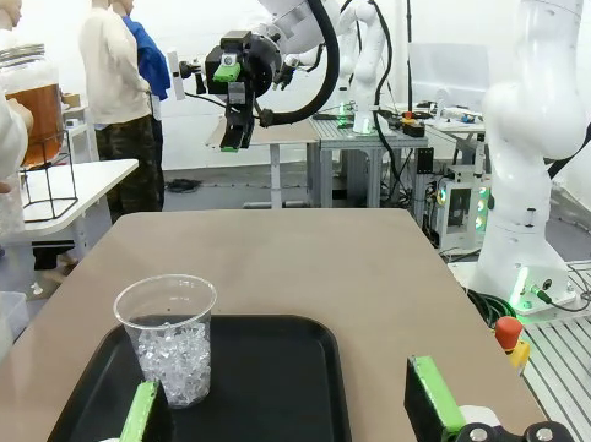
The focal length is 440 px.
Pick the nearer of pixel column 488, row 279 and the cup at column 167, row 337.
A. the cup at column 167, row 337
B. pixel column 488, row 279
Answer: A
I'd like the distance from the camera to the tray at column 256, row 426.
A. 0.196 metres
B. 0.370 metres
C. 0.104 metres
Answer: B
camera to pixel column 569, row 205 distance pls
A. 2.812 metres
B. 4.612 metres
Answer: A
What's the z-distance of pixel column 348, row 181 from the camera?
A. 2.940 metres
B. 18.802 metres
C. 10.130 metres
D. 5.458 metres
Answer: A
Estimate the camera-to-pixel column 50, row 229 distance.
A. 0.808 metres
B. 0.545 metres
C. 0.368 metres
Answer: A
